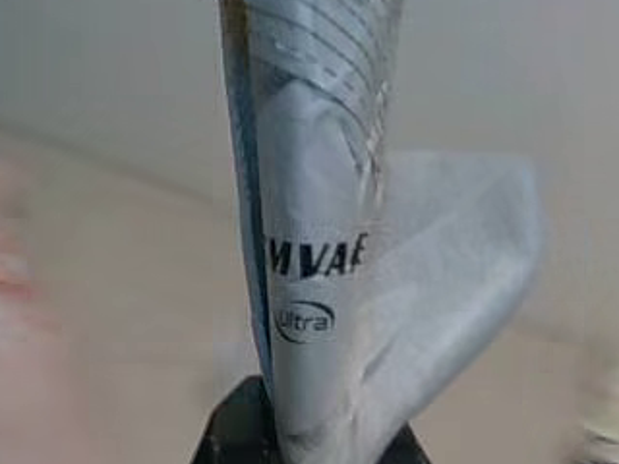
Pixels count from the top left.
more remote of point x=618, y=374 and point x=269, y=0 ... point x=618, y=374
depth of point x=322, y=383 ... 78 mm
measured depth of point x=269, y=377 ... 80 mm
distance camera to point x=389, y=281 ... 91 mm
